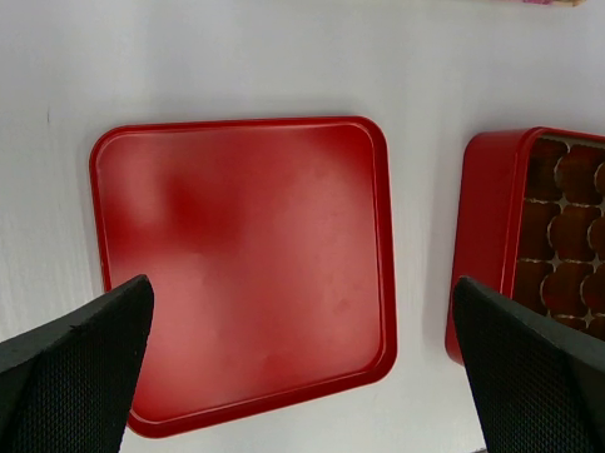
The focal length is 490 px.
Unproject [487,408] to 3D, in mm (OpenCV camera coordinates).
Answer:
(46, 46, 121)

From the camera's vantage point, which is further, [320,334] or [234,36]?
[320,334]

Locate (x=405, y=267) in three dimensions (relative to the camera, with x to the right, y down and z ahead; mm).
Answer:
(75, 30, 357)

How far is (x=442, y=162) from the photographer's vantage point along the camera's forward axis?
1.180 feet

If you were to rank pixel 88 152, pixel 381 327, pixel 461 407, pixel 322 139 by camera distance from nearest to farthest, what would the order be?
1. pixel 88 152
2. pixel 322 139
3. pixel 381 327
4. pixel 461 407

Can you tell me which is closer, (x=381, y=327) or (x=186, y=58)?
(x=186, y=58)

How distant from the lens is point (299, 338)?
330 mm

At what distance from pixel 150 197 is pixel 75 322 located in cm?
18.7

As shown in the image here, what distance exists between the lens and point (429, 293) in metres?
0.367

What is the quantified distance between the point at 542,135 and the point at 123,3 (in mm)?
272

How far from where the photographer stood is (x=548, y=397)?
9.1cm

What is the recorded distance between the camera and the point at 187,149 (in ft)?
0.953

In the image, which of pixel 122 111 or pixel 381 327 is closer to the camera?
pixel 122 111

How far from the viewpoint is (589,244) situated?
0.359 meters

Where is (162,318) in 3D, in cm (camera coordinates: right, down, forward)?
(-8.4, 5.5, 29.5)

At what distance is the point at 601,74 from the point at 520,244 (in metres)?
0.192

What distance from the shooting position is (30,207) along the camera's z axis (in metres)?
0.266

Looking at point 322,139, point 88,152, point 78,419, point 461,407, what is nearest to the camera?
point 78,419

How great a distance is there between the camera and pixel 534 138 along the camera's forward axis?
317 millimetres

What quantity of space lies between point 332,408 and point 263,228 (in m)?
0.141

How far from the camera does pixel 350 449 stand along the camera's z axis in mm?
356

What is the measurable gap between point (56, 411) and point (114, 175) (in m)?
0.204

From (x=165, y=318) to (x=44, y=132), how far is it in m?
0.124
